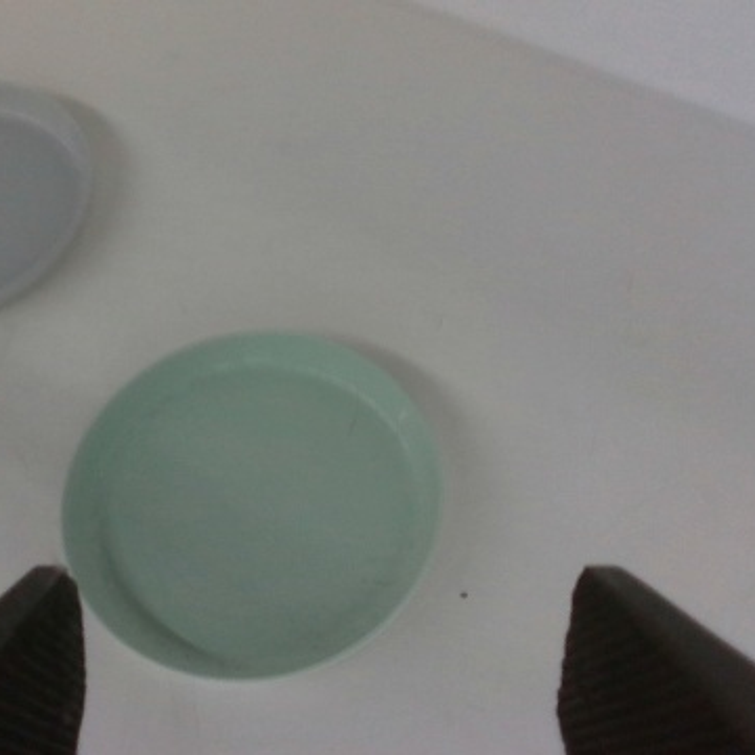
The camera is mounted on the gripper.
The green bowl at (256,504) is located 14 inches from the end effector's fingertips.
